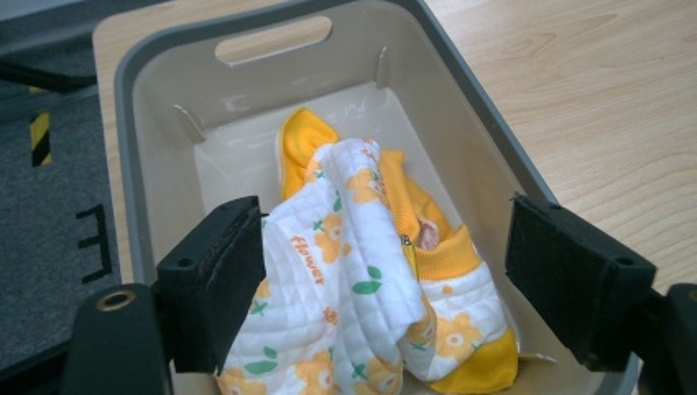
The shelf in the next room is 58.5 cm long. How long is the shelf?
The shelf is 58.5 cm long.
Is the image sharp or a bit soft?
A bit soft
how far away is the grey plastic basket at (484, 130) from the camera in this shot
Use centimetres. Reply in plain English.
Maybe 20.2 centimetres.
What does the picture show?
A crumpled white quilted garment with yellow trim and orange flowers lies in a grey-beige plastic basket on a wooden surface, with black gripper jaws on either side.
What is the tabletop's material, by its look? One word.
Wood
